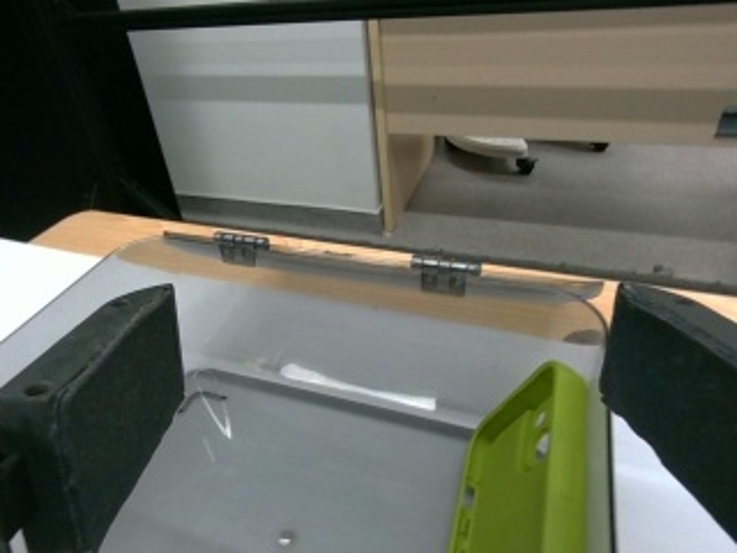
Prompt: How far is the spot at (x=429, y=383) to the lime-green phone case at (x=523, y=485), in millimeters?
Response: 109 mm

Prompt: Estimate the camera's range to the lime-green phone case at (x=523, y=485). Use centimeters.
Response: 18.4 cm

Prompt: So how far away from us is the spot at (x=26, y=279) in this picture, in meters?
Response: 0.416 m

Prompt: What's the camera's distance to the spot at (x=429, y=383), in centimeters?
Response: 29.0 cm

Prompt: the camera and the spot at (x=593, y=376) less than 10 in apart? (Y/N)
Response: Y

